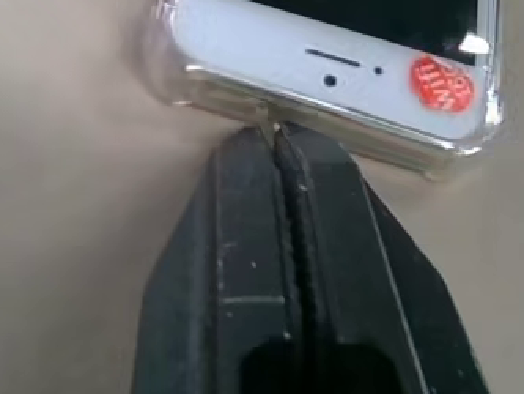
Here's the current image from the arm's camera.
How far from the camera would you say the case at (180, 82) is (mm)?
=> It's about 104 mm away.
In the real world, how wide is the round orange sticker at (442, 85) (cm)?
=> 1.1 cm wide.
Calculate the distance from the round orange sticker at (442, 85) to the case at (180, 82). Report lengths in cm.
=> 4.5 cm or so.
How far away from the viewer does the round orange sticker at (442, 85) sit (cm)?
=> Its depth is about 10.7 cm.
